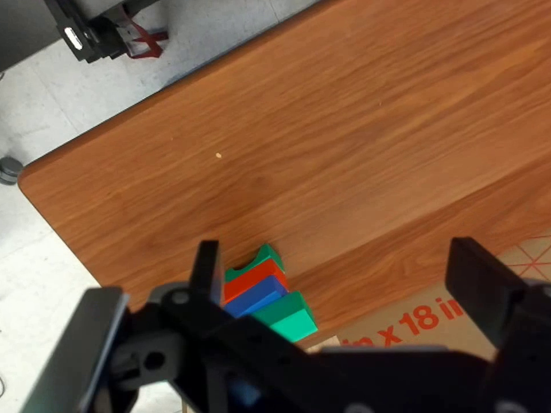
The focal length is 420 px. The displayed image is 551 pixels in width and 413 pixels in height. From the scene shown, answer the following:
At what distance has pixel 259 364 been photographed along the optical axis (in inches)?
3.25

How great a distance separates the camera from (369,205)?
0.461 m

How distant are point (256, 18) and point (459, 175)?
2.491 feet

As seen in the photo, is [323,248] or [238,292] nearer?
[238,292]

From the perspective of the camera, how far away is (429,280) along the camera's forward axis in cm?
51.2

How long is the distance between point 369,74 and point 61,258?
3.703ft

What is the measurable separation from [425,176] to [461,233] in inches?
3.55

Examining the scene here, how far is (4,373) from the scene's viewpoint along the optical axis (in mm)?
1347

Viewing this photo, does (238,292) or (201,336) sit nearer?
(201,336)

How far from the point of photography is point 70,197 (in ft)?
1.353

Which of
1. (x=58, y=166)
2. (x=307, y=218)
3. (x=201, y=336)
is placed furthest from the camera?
(x=307, y=218)

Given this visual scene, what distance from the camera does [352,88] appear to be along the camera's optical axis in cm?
40.9

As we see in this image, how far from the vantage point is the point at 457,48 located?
0.405 m

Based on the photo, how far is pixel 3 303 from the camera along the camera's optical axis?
4.121 feet

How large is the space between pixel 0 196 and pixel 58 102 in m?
0.315

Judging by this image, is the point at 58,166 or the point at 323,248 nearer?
the point at 58,166

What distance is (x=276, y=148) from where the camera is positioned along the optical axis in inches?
16.64

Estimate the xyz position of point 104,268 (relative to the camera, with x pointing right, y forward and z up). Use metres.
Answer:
(-0.183, 0.448, -0.067)

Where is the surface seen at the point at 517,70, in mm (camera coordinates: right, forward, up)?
(238, 420, 134)

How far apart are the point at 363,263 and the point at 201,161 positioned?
8.67 inches

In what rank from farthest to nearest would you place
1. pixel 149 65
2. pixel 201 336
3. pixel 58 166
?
pixel 149 65, pixel 58 166, pixel 201 336

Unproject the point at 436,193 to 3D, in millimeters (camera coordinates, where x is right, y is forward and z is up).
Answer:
(176, 466, 15)

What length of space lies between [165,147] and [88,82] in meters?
0.792
